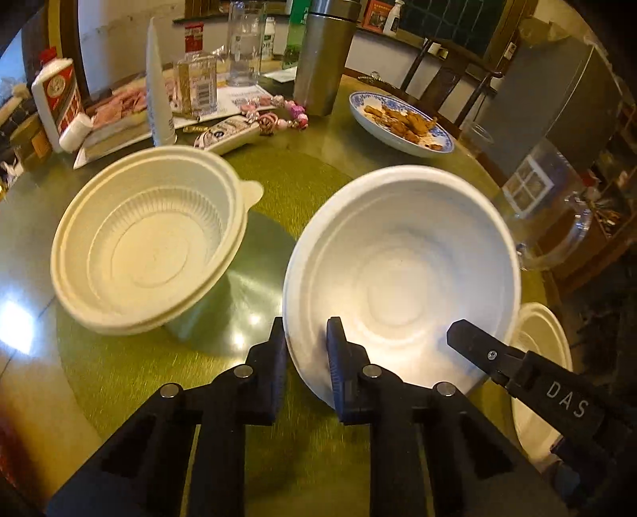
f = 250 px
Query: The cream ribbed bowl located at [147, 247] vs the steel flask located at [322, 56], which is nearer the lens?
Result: cream ribbed bowl
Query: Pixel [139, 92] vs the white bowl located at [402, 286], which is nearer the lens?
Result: white bowl located at [402, 286]
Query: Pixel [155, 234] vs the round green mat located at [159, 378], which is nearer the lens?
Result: round green mat located at [159, 378]
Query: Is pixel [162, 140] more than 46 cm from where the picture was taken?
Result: no
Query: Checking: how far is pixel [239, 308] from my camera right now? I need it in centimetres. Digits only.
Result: 16.3
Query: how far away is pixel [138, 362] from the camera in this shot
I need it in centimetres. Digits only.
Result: 13.1
